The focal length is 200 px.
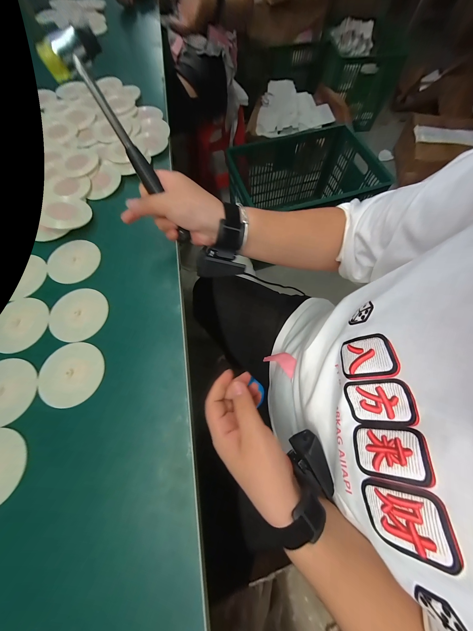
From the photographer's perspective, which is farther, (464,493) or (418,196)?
(418,196)

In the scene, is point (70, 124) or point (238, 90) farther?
point (238, 90)

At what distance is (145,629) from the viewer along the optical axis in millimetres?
227

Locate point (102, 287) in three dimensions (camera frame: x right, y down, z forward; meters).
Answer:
(-0.222, -0.047, 0.327)

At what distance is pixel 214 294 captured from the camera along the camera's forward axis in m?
0.558

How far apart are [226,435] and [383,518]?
0.143 metres

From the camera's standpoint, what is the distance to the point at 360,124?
1.510 m

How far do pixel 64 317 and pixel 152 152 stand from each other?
1.292 feet

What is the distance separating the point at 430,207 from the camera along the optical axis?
18.9 centimetres

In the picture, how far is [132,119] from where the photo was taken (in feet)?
1.546

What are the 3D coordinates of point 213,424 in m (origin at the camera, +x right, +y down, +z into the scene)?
(-0.026, 0.123, 0.224)

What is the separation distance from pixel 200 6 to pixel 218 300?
0.847 metres

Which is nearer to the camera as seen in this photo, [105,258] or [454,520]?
[454,520]

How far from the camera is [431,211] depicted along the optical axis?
0.188m

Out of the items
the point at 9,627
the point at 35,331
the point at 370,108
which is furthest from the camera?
the point at 370,108

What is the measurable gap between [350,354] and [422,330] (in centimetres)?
6.5

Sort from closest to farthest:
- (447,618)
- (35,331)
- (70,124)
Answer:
(447,618) → (35,331) → (70,124)

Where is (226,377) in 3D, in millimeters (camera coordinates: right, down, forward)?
(-13, 79, 254)

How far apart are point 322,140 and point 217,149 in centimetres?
73.8

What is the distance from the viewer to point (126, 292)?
0.337 metres

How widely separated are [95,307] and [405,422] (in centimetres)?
41.1

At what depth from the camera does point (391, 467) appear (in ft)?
0.537

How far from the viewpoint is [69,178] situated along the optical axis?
15.58 inches
